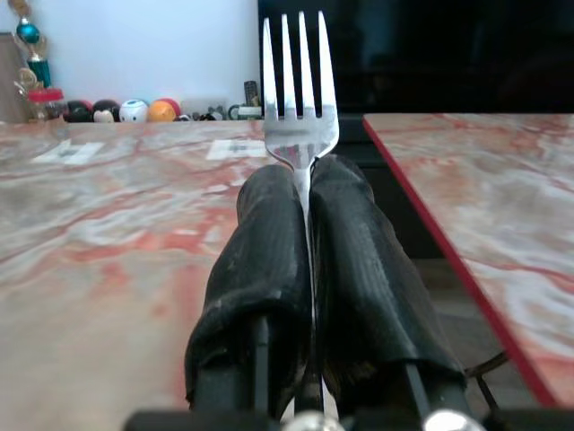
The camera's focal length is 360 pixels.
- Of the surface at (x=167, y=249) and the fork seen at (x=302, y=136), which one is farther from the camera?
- the surface at (x=167, y=249)
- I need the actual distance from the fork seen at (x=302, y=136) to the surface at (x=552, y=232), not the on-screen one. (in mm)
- about 397 mm
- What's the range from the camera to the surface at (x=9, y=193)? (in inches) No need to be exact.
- about 19 in
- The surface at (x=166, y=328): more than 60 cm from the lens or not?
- no
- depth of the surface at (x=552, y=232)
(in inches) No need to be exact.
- about 15 in
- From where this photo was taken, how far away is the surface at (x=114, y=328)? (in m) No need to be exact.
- about 0.28 m
